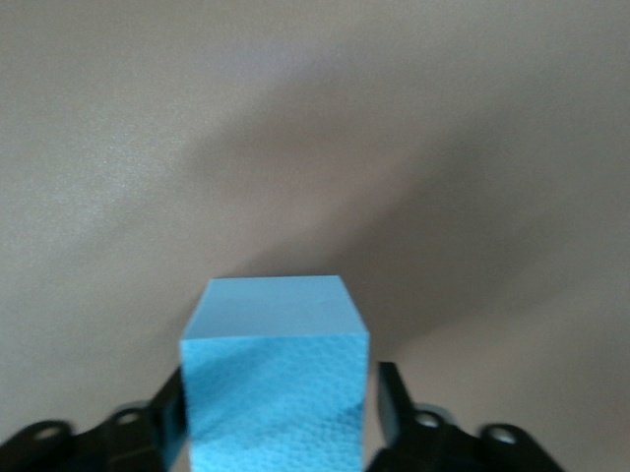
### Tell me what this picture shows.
A light blue block sits between two black gripper fingers, with a plain greyish surface and soft shadows behind it.

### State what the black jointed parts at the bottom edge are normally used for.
They are gripper fingers, used for grasping and holding objects.

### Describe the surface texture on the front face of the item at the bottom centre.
Bumpy and dimpled

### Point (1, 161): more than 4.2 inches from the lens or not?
yes

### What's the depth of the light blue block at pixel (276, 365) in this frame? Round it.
5 inches

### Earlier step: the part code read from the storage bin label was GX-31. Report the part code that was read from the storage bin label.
The part code was GX-31.

